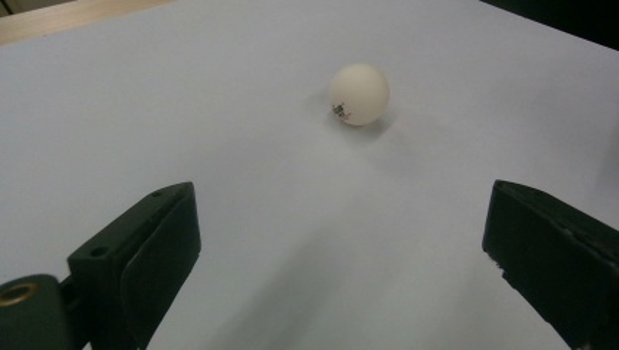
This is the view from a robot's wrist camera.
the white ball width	3.7 centimeters
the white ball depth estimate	19.3 centimeters
